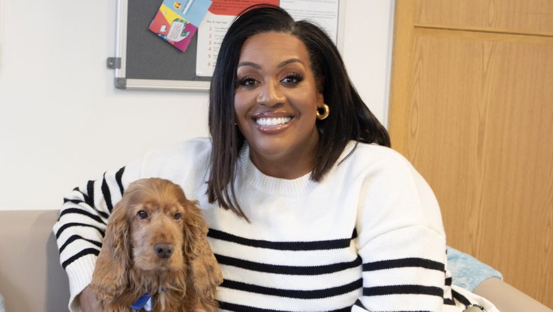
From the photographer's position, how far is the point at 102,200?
180cm

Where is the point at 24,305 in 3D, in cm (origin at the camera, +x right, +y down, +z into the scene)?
(-72, 43, 189)

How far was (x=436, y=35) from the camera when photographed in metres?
3.12

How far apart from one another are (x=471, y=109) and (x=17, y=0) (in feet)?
6.85

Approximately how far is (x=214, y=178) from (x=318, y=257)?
34 centimetres

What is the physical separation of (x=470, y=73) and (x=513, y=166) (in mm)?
530

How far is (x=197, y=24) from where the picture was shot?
2.77 meters

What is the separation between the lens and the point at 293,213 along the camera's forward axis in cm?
166

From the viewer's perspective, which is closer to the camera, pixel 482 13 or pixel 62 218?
pixel 62 218

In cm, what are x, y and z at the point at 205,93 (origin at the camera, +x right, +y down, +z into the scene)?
(-31, -27, 287)

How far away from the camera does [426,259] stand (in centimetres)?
151

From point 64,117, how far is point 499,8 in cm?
206

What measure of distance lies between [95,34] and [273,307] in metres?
1.53

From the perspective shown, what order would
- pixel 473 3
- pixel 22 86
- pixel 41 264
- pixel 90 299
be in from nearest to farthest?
pixel 90 299
pixel 41 264
pixel 22 86
pixel 473 3

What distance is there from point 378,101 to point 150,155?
155cm

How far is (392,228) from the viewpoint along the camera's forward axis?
1528 mm

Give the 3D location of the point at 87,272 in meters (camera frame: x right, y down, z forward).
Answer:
(-0.46, 0.28, 1.62)

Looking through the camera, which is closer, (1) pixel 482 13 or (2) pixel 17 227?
(2) pixel 17 227

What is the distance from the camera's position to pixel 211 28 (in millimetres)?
2799

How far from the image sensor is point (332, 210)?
1.63 m

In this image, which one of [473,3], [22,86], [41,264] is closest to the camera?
[41,264]

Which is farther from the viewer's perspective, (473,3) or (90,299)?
(473,3)

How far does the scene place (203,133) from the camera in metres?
2.89
